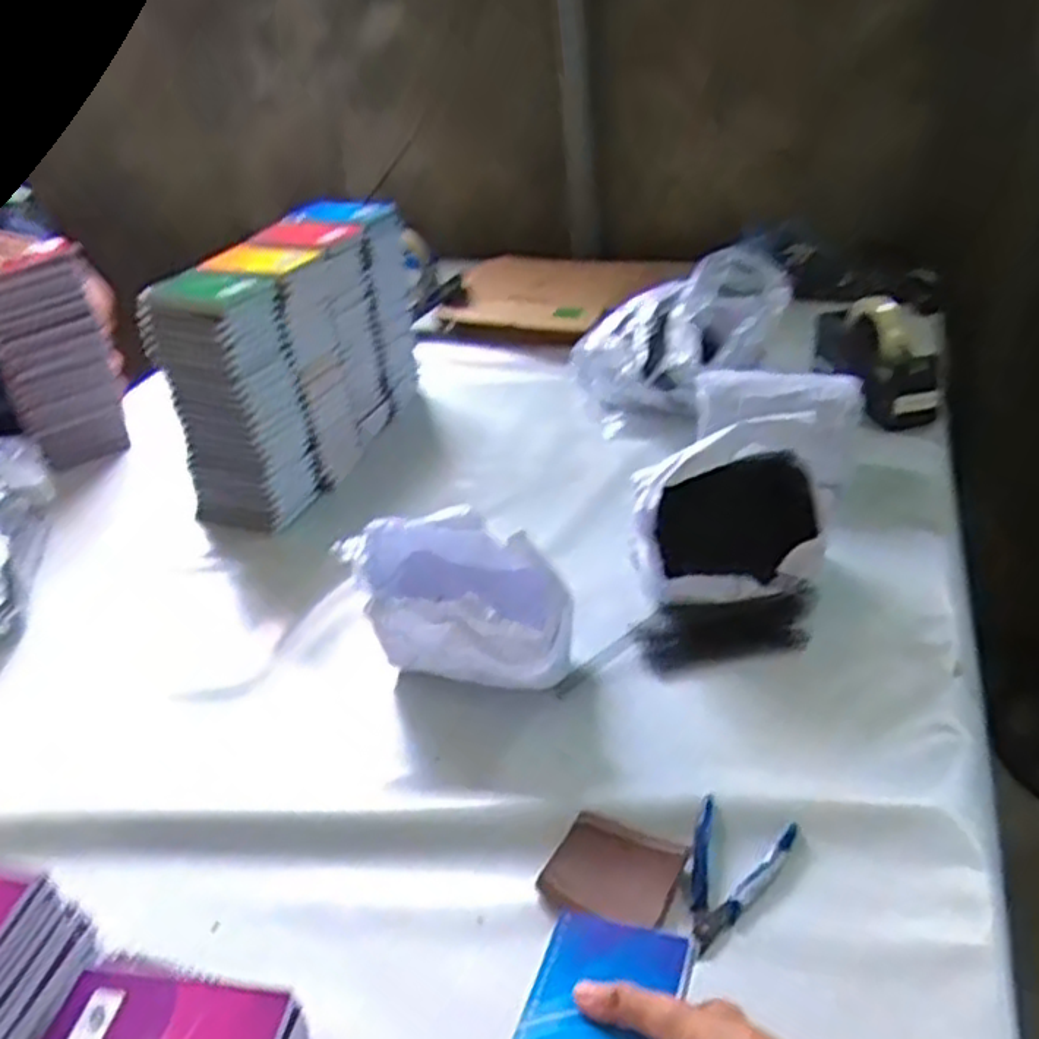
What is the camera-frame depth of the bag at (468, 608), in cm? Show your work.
Edges: (365, 607), (573, 607)
Real span across the line of sight: about 19.3 cm
Span in the image = 573 - 365 = 208 px
Focal length: about 890 px
Distance from the camera = focal length * real span / span in the image = 890 * 19.3 / 208 = 82.6 cm
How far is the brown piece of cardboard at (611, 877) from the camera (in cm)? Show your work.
Edges: (552, 853), (673, 898)
Real span across the line of sight: about 9.3 cm
Span in the image = sqrt((673 - 552)^2 + (898 - 853)^2) = 129 px
Distance from the camera = focal length * real span / span in the image = 890 * 9.3 / 129 = 64.2 cm
